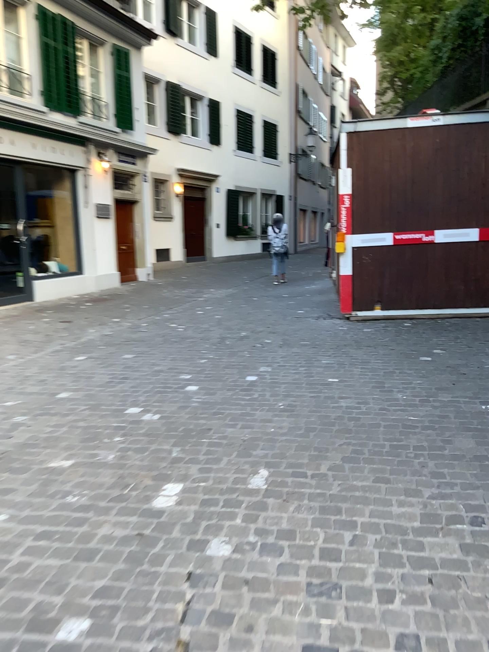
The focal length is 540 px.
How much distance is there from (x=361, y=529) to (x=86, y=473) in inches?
55.1

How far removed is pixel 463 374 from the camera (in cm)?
423

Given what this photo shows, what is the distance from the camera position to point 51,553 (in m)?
2.04

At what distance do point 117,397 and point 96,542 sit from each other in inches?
80.7

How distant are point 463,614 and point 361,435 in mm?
1469

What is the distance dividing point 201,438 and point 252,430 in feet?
1.03

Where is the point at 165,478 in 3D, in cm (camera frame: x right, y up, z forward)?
(-38, -78, 264)

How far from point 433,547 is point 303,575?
1.67 ft

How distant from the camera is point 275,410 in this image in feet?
12.0

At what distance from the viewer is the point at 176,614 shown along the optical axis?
1.69 meters

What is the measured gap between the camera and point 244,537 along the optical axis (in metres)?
2.09

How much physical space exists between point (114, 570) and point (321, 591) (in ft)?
2.36

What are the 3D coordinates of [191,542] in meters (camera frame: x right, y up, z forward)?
(-0.20, -0.85, 2.07)

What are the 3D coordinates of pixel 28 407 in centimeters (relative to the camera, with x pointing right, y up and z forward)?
(-155, -64, 391)

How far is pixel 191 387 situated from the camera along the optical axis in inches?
169

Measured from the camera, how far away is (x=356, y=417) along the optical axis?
134 inches

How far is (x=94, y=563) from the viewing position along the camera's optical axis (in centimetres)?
196

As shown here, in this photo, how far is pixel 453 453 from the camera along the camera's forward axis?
2.80 meters
